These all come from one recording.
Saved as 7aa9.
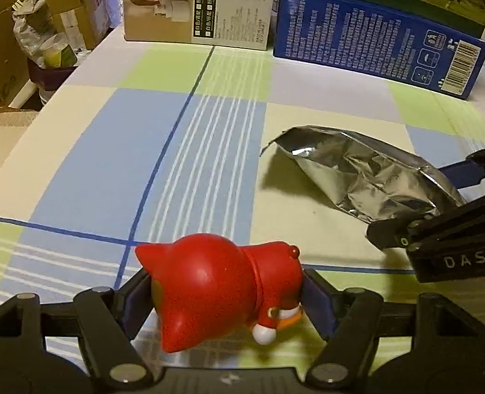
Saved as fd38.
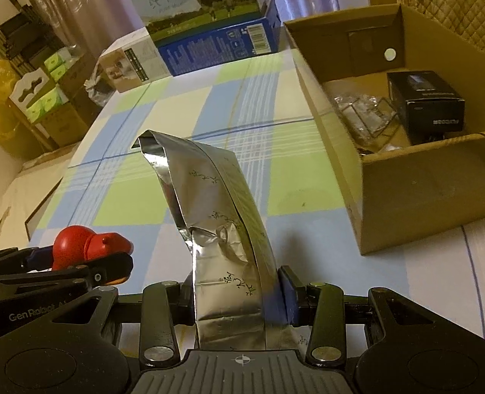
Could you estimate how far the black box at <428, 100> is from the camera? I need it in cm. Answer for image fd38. 26.5 centimeters or so.
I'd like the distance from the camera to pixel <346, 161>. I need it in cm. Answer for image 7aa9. Roughly 21.0 centimeters from the viewpoint.
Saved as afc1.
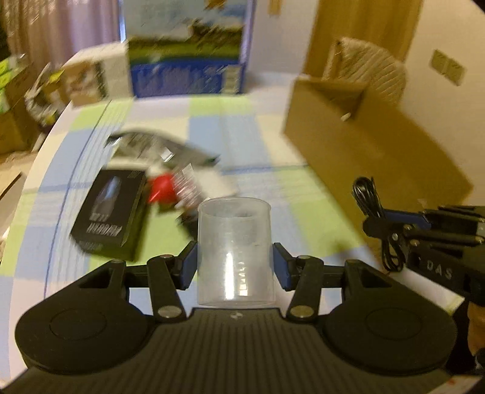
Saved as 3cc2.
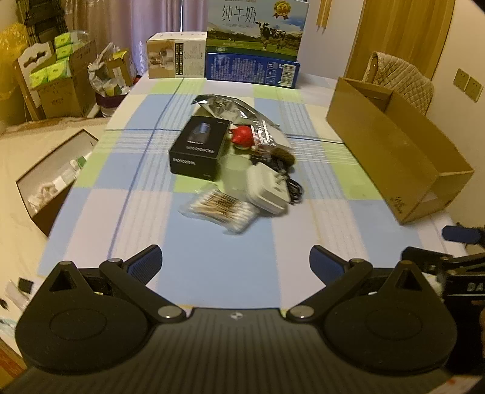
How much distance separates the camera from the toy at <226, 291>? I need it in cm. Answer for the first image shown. Close to 12.2 centimeters.
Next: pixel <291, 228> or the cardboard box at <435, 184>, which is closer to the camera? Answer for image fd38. The cardboard box at <435, 184>.
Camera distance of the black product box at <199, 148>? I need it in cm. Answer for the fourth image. Close to 34.8 centimeters.
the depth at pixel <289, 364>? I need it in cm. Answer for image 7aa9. About 16.0 centimeters.
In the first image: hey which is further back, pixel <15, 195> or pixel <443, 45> Pixel <443, 45> is deeper.
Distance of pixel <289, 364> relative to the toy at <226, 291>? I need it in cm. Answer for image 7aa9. Just about 7.0 centimeters.
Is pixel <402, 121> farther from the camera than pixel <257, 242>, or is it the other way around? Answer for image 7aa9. I'd go with pixel <402, 121>.
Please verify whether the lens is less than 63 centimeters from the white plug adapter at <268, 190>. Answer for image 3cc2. Yep.
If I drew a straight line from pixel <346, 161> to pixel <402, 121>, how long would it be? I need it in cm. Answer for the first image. approx 16.2 centimeters
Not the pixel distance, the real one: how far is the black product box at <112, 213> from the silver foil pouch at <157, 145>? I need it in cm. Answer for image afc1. 12.8 centimeters
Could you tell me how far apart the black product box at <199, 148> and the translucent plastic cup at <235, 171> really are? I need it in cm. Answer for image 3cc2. My estimate is 7.5 centimeters.
